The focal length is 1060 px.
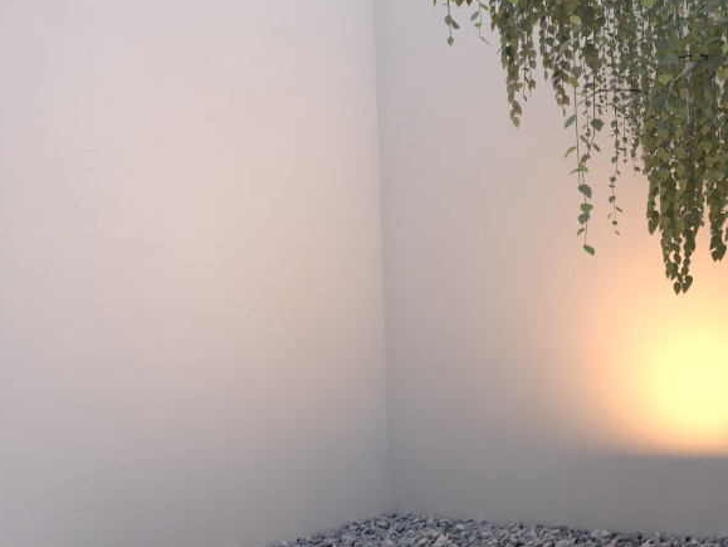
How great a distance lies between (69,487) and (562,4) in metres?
2.27

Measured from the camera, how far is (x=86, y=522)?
3.71 metres

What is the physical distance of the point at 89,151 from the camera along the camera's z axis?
380cm

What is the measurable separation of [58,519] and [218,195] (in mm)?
1216

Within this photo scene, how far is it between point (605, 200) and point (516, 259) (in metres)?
0.47

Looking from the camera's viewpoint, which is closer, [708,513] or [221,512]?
[708,513]

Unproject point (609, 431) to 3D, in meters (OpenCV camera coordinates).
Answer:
(0.89, 0.59, 3.81)

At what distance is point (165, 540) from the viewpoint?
3.89 m

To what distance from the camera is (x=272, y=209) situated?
428cm

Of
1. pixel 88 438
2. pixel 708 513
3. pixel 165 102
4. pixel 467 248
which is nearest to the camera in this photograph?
pixel 708 513

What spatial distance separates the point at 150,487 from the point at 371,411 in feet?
3.34

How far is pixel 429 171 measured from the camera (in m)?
4.46

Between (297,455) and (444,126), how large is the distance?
56.0 inches

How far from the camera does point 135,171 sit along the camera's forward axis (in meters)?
3.90

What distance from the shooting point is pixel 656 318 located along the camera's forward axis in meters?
3.67

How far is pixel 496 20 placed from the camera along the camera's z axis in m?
2.34

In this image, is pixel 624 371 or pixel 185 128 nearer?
pixel 624 371

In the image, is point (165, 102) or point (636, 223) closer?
point (636, 223)

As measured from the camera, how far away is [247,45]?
424 centimetres

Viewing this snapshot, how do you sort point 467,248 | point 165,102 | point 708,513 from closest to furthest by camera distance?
point 708,513
point 165,102
point 467,248

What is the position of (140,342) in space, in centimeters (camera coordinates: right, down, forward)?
(-71, 24, 387)

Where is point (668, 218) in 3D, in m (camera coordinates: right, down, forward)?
(0.59, -0.11, 2.03)

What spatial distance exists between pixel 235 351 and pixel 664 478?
1641 millimetres
